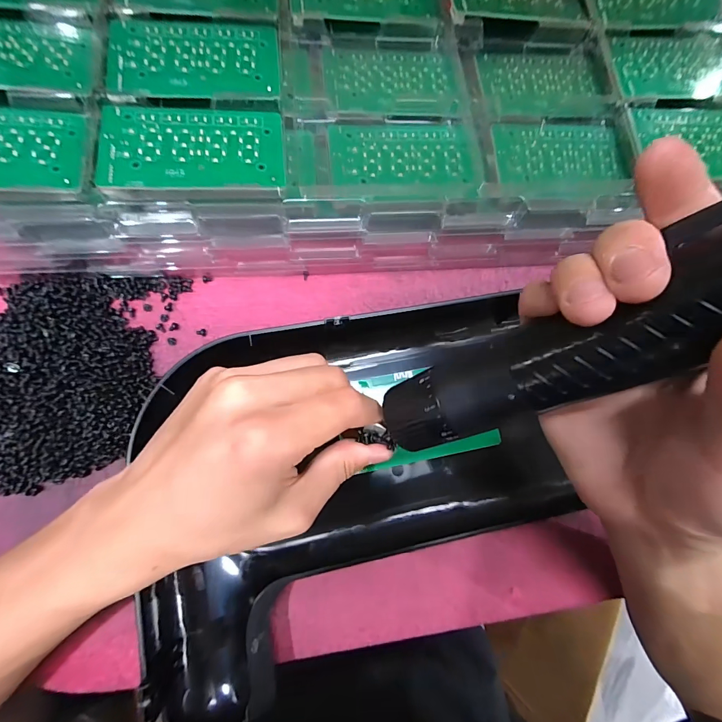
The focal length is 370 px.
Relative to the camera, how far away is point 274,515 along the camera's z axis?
0.160m

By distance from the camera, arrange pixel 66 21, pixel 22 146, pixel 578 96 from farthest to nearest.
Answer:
pixel 578 96, pixel 66 21, pixel 22 146

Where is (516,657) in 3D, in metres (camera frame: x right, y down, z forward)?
(0.228, 0.434, 0.547)

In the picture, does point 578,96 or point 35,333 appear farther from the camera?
point 578,96

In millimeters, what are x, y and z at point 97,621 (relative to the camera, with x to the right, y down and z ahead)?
(-152, 151, 217)

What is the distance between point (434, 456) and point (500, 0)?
342 mm

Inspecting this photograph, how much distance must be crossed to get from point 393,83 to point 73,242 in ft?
0.787

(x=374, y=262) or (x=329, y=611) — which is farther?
(x=374, y=262)

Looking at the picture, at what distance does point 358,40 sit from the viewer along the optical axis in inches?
10.98

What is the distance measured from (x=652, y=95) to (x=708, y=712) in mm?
413

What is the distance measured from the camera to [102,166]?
0.216 meters

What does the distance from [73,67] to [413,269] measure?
0.254 m

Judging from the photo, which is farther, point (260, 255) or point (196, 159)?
point (260, 255)

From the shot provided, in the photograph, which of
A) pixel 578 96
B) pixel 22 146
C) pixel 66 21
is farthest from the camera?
pixel 578 96

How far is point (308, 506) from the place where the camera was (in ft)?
0.558

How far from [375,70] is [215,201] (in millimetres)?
160

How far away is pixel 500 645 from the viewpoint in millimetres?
564

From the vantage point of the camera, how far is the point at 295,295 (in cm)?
27.2

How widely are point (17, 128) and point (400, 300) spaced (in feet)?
0.838

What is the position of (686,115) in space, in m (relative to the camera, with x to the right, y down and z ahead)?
(0.234, -0.176, 0.269)

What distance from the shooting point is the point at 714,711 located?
0.754 ft

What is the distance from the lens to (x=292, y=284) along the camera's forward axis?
0.899 feet

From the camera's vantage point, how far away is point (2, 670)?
6.43 inches
